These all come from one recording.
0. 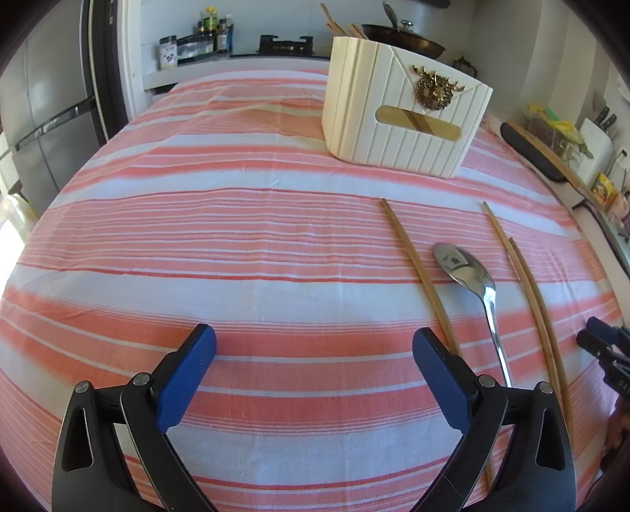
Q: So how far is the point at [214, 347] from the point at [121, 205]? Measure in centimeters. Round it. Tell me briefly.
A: 16 cm
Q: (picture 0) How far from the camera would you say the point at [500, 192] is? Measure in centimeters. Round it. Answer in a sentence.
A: It's 25 cm away.
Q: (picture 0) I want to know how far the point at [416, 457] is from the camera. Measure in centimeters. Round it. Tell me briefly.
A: Around 8 cm.
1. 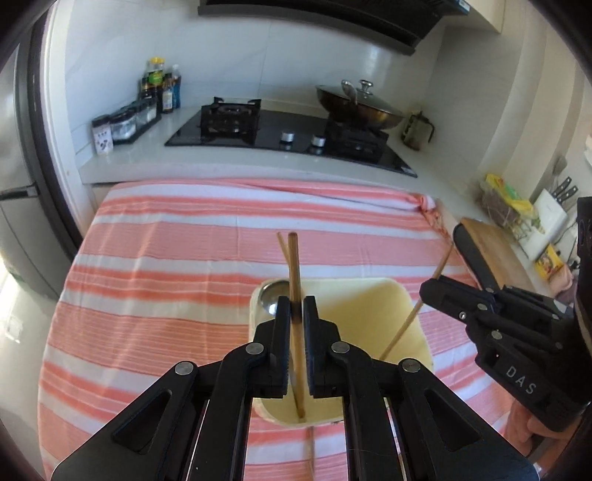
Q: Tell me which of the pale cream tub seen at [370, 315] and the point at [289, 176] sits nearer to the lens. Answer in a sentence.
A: The pale cream tub seen at [370, 315] is closer to the camera.
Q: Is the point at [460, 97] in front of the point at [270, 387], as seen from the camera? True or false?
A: false
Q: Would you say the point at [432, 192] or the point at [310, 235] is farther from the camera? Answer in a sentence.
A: The farther one is the point at [432, 192].
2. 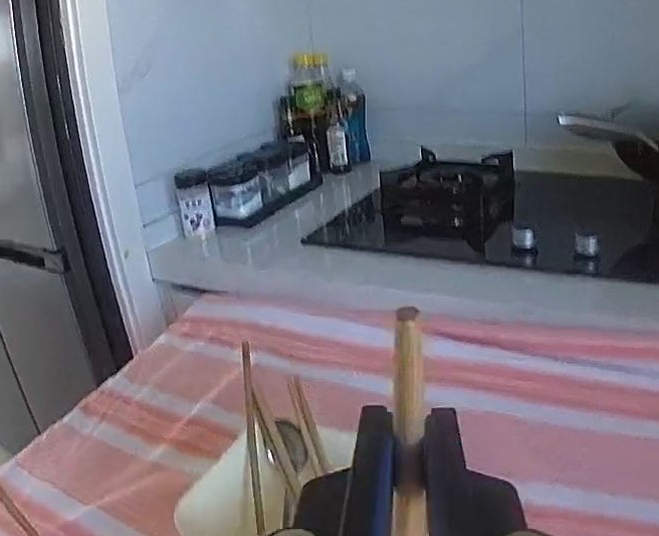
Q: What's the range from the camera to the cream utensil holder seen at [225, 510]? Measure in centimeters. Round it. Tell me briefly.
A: About 39 cm.
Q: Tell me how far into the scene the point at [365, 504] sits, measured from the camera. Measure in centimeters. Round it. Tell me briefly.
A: Maybe 9 cm.
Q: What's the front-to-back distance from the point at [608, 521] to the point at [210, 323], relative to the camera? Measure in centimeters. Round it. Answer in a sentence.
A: The gap is 41 cm.
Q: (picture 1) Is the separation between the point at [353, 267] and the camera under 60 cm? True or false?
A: true
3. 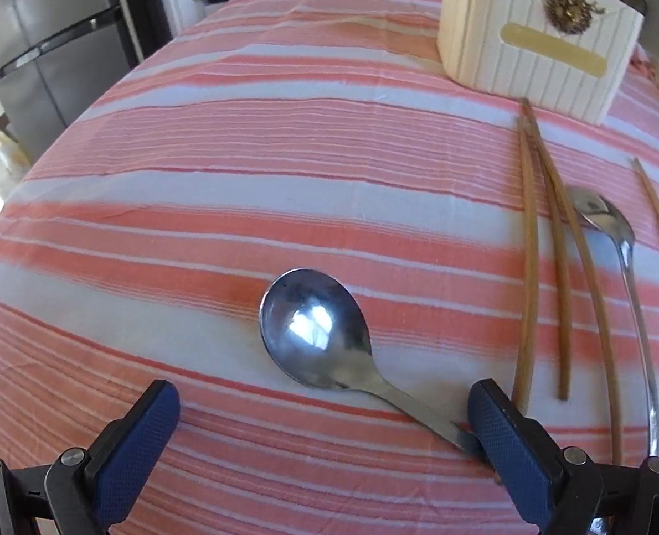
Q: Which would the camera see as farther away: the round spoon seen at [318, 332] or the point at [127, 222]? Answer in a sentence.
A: The point at [127, 222] is further.
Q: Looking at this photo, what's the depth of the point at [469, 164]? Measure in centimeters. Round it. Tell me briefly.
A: Roughly 17 cm.
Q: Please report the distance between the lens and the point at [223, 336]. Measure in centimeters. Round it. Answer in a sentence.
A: Its depth is about 12 cm.
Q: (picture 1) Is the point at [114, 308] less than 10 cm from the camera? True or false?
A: false
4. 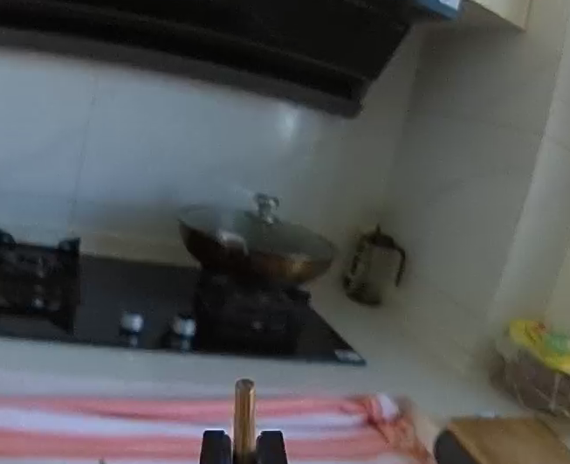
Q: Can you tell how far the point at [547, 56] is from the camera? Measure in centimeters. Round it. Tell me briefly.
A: 97 cm, roughly.
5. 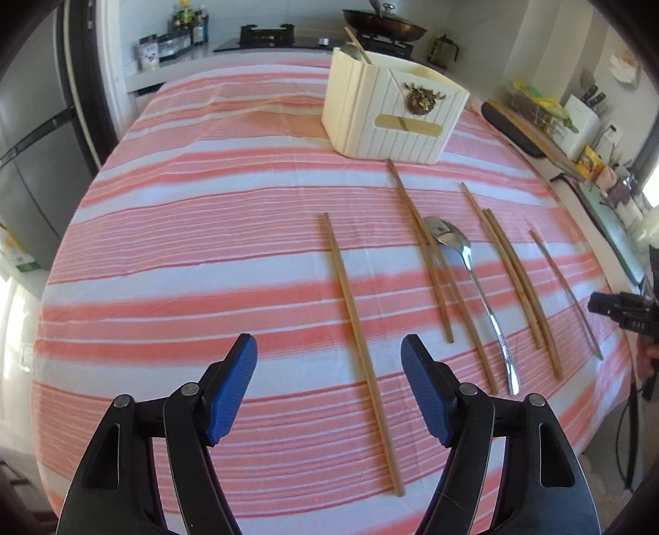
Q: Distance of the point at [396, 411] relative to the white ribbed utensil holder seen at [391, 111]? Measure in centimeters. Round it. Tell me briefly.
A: Roughly 29 cm.
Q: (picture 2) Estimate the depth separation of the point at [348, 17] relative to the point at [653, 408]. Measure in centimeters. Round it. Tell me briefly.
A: By about 71 cm.
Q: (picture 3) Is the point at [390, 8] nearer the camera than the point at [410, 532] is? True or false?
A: false
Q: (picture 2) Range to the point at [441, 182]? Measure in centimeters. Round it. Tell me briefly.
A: 99 cm or so.
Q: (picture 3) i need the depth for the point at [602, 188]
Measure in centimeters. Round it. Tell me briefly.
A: Roughly 17 cm from the viewpoint.
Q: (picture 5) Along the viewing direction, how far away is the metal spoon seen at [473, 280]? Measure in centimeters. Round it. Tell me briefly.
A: 21 cm, roughly.
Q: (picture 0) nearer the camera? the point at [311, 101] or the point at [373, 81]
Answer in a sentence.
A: The point at [373, 81] sits closer.
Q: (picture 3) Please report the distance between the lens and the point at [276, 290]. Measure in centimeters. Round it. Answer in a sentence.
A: It's 11 cm away.
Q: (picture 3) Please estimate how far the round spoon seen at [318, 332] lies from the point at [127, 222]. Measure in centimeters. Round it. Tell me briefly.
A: Straight line: 12 cm.
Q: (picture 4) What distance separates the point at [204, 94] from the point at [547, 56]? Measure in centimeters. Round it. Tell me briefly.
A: Looks like 76 cm.
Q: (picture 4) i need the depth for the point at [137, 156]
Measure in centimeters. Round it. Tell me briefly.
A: Estimated at 119 cm.
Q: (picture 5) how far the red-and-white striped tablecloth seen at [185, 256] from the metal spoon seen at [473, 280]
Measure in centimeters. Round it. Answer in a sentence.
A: It comes to 26 cm.
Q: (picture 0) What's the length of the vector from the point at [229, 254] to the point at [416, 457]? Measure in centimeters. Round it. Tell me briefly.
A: Close to 15 cm.
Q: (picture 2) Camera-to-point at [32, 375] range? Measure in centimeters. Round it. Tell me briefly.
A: Somewhere near 133 cm.
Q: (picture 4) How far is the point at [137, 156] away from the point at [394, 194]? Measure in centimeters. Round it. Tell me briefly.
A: 66 cm or so.
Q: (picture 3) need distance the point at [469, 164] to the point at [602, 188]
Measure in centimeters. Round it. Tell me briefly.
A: Best guess: 10 cm.
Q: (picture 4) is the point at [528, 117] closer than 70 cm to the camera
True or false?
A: false
